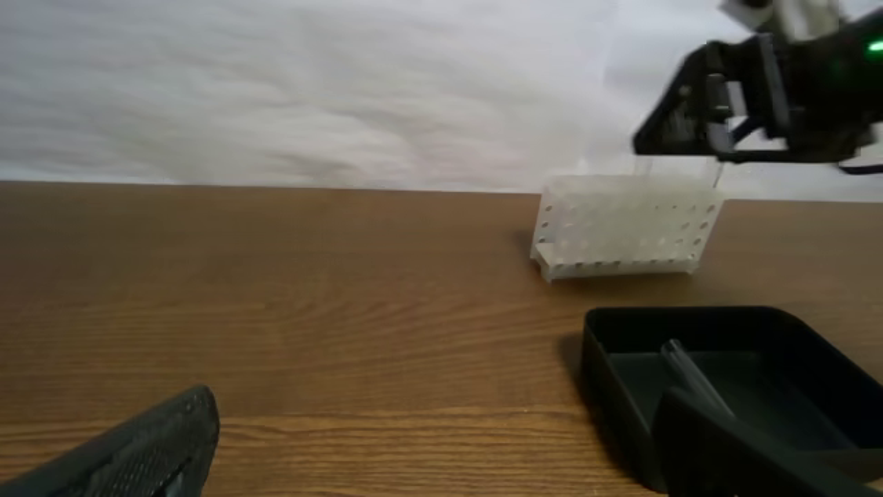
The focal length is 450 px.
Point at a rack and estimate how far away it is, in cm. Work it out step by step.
Pixel: (628, 227)
Edge pixels: (535, 222), (719, 212)
Apparent span = sqrt((719 - 535)^2 + (222 - 212)^2) = 184 px
Physical span: about 18.5 cm
Depth = focal length * physical span / apparent span = 450 * 18.5 / 184 = 45.2 cm
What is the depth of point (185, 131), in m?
0.575
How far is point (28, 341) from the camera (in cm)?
34.3
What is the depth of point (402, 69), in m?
0.555
